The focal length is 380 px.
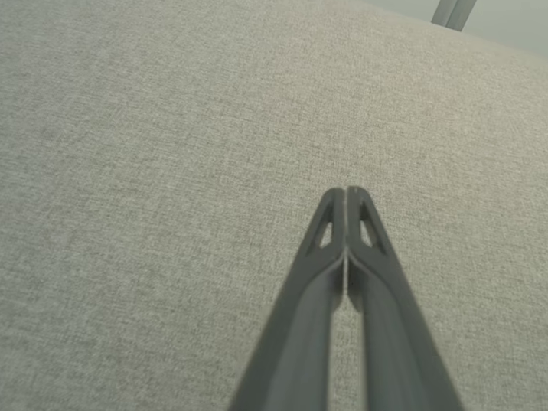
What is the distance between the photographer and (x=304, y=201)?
0.188 metres

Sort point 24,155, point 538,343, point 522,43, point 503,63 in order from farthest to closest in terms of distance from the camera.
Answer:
1. point 522,43
2. point 503,63
3. point 24,155
4. point 538,343

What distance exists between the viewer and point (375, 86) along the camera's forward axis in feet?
0.845

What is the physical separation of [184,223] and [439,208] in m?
0.132

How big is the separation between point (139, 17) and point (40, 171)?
0.155 m

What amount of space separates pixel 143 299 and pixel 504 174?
0.696ft

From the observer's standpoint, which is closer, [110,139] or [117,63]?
[110,139]

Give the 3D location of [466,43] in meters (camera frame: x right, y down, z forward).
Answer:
(0.205, -0.174, 0.355)

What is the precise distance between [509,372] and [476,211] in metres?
0.084

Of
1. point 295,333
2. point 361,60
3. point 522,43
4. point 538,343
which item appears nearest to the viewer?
point 295,333

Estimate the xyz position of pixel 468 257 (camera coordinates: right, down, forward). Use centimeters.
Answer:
(9.9, 2.7, 17.8)

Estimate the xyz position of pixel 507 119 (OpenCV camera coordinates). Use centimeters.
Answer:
(18.0, -6.6, 25.6)

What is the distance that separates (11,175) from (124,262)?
0.070 m

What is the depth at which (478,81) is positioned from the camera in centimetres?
28.8

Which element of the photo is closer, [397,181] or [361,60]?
[397,181]

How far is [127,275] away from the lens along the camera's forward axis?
0.161 m

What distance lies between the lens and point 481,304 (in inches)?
6.48

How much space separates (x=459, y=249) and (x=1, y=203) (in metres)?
0.211

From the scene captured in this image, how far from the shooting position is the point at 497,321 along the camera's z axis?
161 millimetres

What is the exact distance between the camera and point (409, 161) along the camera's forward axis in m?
0.213

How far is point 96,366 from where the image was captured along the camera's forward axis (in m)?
0.144

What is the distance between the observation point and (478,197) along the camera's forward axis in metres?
0.202
